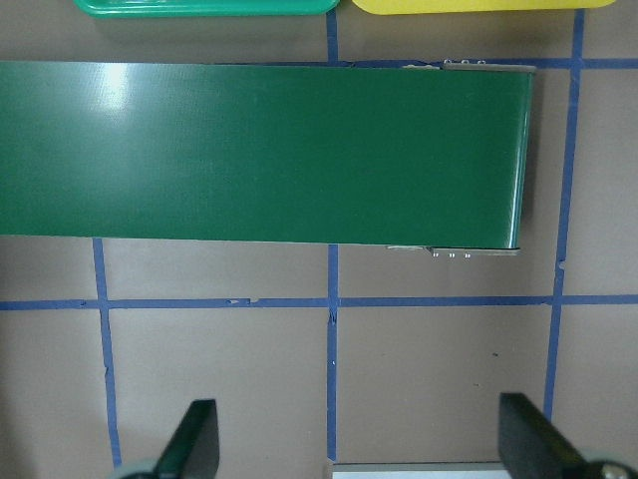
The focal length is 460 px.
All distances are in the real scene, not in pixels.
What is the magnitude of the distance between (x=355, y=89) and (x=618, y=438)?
0.483 meters

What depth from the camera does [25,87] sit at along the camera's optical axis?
1.286 ft

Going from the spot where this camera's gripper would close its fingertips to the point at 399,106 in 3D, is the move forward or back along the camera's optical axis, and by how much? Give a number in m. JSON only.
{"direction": "forward", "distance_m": 0.231}

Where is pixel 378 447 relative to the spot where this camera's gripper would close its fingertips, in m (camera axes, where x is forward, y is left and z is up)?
(0.361, -0.053, -0.176)

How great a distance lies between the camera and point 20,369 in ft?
1.668

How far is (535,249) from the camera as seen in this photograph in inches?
18.96

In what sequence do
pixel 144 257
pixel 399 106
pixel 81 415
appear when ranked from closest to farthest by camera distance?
pixel 399 106
pixel 144 257
pixel 81 415

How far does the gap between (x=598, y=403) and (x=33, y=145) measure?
2.050 feet

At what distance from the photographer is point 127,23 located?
0.445 m

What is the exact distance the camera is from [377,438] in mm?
519

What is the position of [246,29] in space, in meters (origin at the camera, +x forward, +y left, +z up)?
(0.446, 0.072, 0.202)

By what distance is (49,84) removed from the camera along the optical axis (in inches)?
15.43

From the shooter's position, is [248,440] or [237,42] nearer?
[237,42]

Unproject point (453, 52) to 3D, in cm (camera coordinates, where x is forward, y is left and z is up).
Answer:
(44.9, -12.8, 18.1)

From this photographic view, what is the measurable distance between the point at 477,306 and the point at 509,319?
39 millimetres

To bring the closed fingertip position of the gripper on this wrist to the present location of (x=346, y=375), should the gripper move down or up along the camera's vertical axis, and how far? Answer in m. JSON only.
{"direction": "down", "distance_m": 0.091}

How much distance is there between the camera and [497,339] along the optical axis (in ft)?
1.636

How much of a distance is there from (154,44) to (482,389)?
49.4cm

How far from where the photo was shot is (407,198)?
1.320ft

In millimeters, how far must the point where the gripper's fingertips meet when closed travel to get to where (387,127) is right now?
283

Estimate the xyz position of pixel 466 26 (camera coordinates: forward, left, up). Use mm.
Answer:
(444, -139, 204)

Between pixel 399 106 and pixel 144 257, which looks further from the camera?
pixel 144 257

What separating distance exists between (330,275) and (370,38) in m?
0.239

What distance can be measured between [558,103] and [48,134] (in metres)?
0.474

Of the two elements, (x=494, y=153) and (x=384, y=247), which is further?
(x=384, y=247)

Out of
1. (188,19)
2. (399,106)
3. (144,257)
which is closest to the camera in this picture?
(399,106)

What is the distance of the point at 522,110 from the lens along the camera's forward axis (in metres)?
0.392
